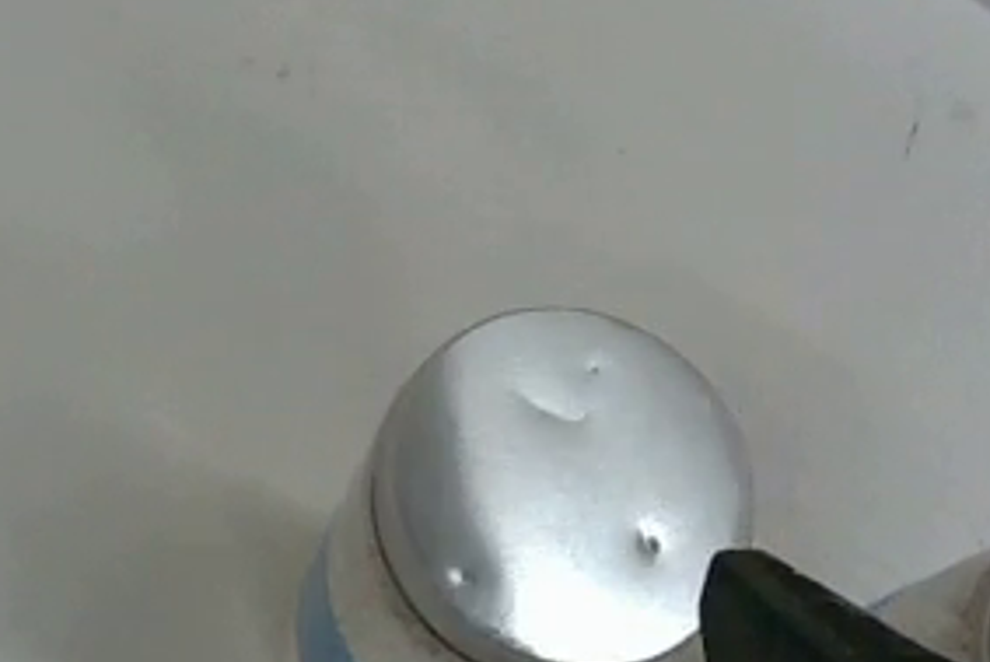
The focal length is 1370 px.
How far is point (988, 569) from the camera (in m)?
0.228
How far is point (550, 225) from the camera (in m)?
0.392
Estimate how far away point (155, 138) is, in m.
0.381
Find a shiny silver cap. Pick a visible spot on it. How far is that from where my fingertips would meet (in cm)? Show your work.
Where the fingertips would meet: at (333, 585), depth ≈ 14.9 cm
Shiny silver cap: at (561, 474), depth ≈ 20.1 cm
Forward = object depth − fingertip depth = 20.1 − 14.9 = 5.2 cm
Right of the fingertips ≈ 3.2 cm
Down from the fingertips ≈ -1.0 cm
Distance = √(forward² + right² + down²) = √(5.2² + 3.2² + (-1.0)²) = 6.2 cm
